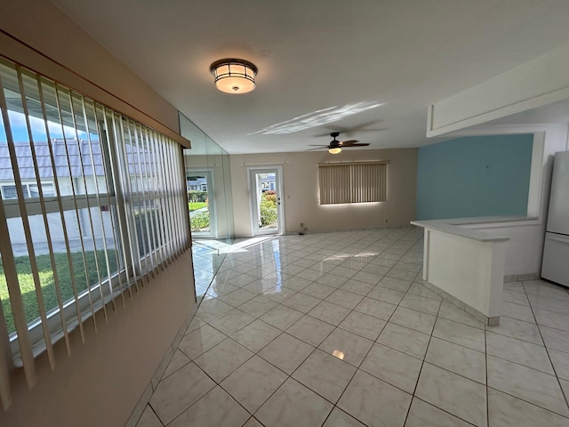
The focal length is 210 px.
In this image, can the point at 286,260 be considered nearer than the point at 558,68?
No

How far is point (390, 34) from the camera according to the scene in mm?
1257

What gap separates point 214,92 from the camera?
1.93m

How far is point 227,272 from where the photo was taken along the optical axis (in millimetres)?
3643

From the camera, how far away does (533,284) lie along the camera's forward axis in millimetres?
2758

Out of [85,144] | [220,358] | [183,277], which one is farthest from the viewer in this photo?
[183,277]

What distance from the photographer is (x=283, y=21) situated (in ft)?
3.75

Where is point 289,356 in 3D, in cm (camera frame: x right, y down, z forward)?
(4, 118, 178)

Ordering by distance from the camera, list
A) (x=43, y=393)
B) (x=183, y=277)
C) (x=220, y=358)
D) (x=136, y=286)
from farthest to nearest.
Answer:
(x=183, y=277), (x=220, y=358), (x=136, y=286), (x=43, y=393)

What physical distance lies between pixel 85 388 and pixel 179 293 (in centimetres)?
107

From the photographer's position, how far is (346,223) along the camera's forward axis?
6.11 meters

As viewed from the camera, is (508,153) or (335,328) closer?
(335,328)

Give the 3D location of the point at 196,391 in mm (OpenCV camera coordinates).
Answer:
(-622, 1254, 1509)

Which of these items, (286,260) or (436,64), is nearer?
(436,64)

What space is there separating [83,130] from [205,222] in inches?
116

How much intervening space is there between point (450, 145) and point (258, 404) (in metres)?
5.86

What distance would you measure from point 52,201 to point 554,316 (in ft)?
13.0

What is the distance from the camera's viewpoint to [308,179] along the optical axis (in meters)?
5.87

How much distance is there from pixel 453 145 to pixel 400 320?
442 centimetres

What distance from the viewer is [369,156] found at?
19.3 feet

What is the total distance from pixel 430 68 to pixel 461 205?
3.99m

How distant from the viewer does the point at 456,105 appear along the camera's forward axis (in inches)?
89.1

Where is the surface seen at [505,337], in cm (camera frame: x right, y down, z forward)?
(193, 108, 187)
